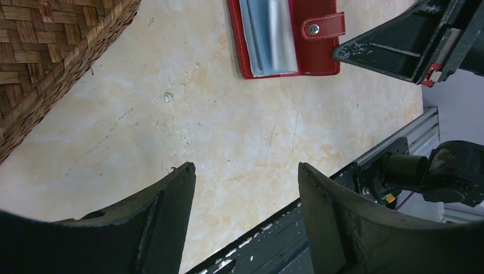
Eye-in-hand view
> The gripper needs to line up with the card holder at column 283, row 49; what side-to-side move does that take, in m? Number only. Positive means left.
-0.037
> Tell the distance of the fingers tips to the woven basket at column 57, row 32. (Unit: m) Number only.
0.116
> What's the forward offset of the card holder at column 283, row 49 from the fingertips along the tool axis, in m? Number only.
0.142
